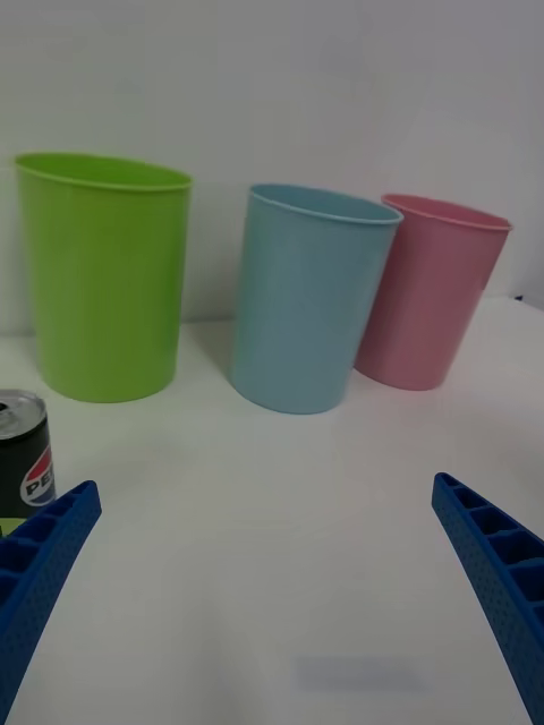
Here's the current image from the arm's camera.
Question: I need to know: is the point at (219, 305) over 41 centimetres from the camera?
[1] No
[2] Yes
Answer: 2

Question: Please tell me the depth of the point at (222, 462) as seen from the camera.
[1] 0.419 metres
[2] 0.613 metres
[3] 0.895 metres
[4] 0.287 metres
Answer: 1

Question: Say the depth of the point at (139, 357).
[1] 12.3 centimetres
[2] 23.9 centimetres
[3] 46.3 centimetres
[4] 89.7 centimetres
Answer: 3

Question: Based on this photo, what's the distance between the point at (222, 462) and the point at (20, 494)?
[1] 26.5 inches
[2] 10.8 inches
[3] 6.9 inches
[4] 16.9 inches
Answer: 3

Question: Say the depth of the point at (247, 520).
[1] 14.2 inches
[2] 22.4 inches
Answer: 1

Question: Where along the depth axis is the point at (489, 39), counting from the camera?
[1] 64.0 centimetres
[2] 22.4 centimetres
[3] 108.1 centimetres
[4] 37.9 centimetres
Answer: 1

